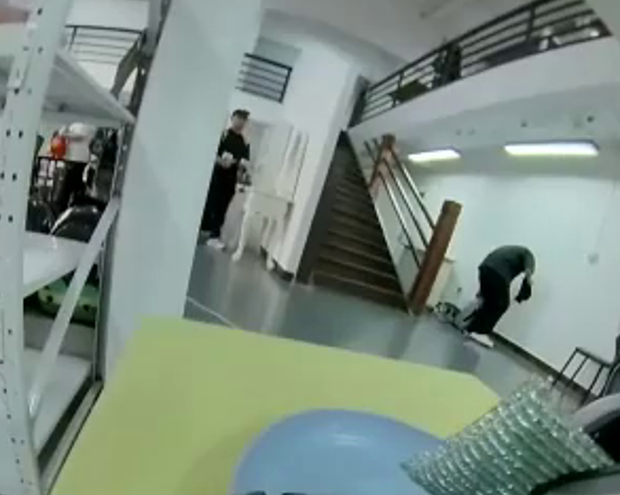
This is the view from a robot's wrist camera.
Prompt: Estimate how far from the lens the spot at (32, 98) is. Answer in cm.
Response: 36.0cm.

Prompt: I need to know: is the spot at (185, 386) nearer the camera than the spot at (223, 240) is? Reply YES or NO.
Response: YES.

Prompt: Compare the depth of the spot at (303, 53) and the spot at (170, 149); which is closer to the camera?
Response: The spot at (170, 149).

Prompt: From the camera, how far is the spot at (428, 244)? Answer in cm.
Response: 342.8cm.

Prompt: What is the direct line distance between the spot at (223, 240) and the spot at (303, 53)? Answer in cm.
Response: 438.2cm.

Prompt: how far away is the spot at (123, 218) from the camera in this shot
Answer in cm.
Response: 82.3cm.

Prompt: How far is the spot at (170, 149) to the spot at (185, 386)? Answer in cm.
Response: 74.6cm.

